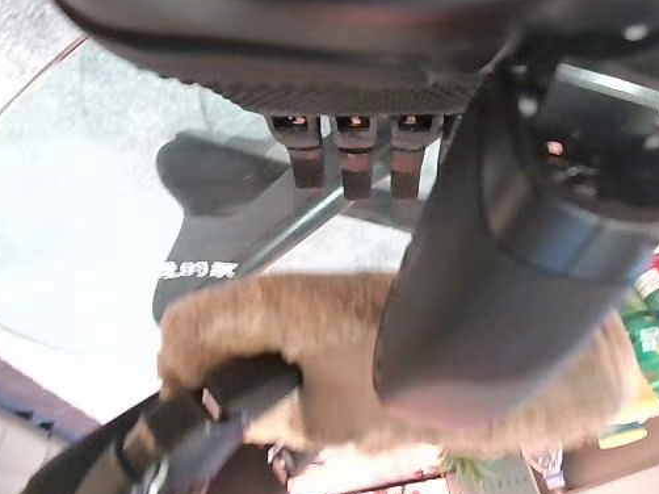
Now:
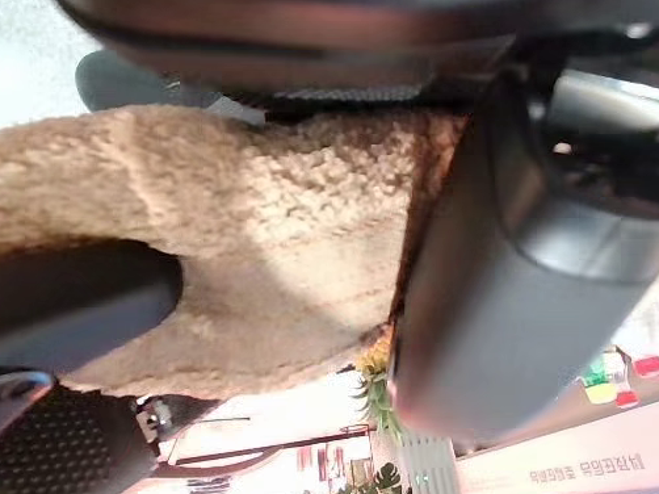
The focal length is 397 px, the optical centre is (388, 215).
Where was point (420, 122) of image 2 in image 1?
moved
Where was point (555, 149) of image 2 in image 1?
on the gripper
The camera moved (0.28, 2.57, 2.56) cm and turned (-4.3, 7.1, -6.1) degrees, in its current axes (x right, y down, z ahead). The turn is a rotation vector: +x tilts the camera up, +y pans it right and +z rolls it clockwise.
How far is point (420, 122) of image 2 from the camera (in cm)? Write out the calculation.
In image 1: it moved, so can't triangulate
Depth ≈ 7.8 cm
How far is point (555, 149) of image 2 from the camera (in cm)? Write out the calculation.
In image 1: it moves with the camera, so can't triangulate
Depth ≈ 5.9 cm
